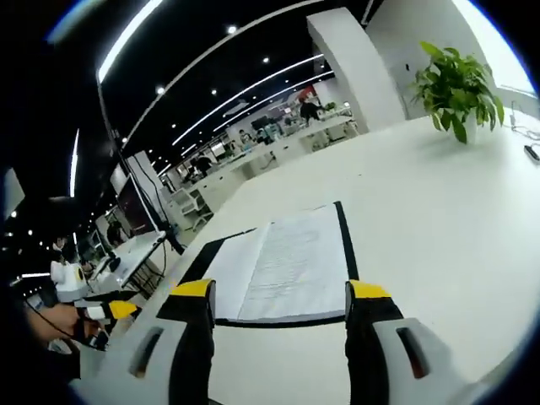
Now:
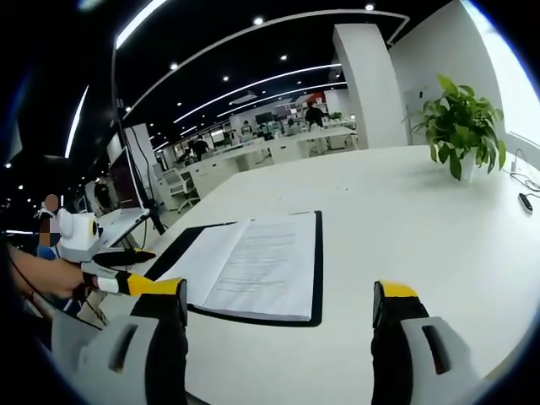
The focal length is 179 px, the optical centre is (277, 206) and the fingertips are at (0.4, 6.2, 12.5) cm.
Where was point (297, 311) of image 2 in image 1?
[337, 306]
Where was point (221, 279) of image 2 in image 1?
[252, 288]
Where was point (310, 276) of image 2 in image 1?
[343, 268]
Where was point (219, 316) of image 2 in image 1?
[256, 326]
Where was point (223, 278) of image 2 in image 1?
[254, 287]
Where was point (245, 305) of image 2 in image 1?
[282, 309]
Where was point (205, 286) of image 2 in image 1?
[236, 298]
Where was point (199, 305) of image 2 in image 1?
[233, 318]
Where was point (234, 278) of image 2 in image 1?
[266, 284]
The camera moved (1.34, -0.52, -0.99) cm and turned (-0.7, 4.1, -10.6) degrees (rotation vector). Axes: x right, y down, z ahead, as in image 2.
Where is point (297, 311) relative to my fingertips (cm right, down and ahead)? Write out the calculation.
Match in image 1: (337, 306)
Lens distortion: too large to triangulate
Estimated depth ≈ 21.9 cm
Right of the camera ≈ 2.8 cm
Down from the camera ≈ 14.8 cm
Offset = (right, down, depth) - fingertips = (2.8, 14.8, 21.9) - (0.4, 6.2, 12.5) = (2.4, 8.6, 9.4) cm
Between the fingers? no
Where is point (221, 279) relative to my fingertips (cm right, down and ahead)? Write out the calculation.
Match in image 1: (252, 288)
Lens distortion: small
Corrected for the turn = (252, 288) rotated by (0.7, -4.1, 10.6) degrees = (224, 279)
Parallax in x = 224 - 221 = 3 px, too small to triangulate
Estimated depth ≈ 31.7 cm
Right of the camera ≈ -10.9 cm
Down from the camera ≈ 14.3 cm
Offset = (right, down, depth) - fingertips = (-10.9, 14.3, 31.7) - (0.4, 6.2, 12.5) = (-11.3, 8.1, 19.2) cm
Between the fingers? no
